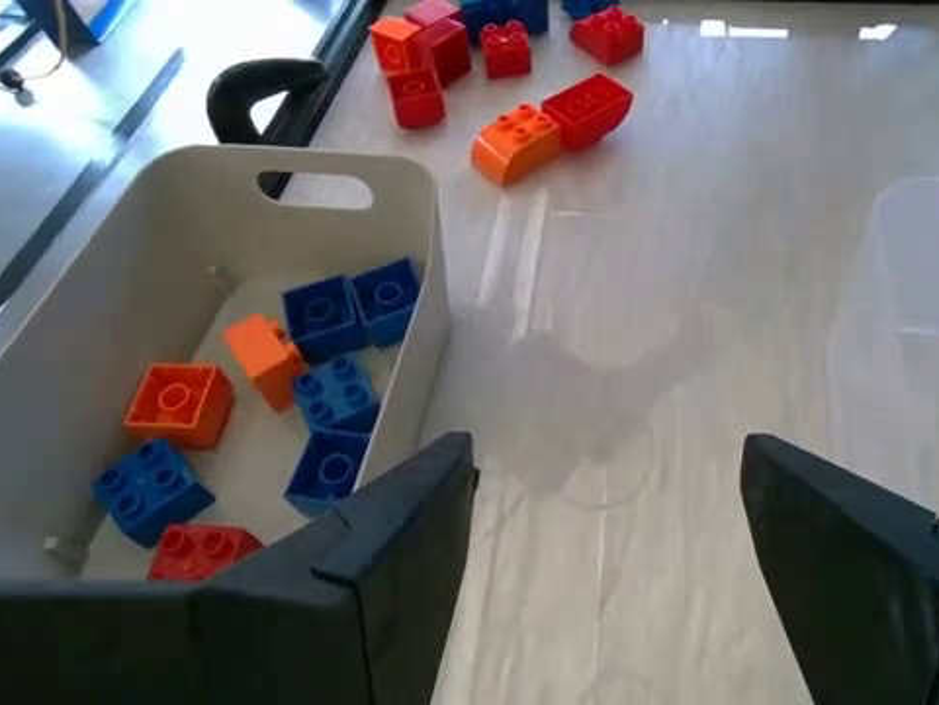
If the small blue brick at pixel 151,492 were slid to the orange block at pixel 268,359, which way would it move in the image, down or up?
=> Up
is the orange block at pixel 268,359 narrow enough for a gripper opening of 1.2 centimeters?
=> No
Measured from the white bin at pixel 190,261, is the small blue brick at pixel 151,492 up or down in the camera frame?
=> Down
